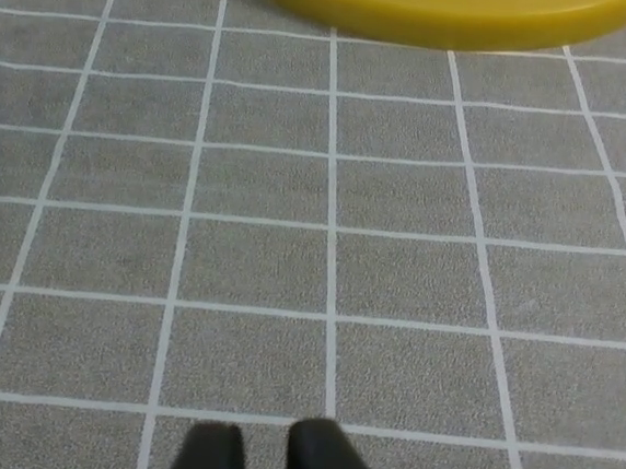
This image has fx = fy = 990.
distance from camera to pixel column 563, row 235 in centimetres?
33.8 cm

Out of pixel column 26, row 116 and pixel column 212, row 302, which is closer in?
pixel column 212, row 302

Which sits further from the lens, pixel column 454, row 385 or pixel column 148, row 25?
pixel column 148, row 25

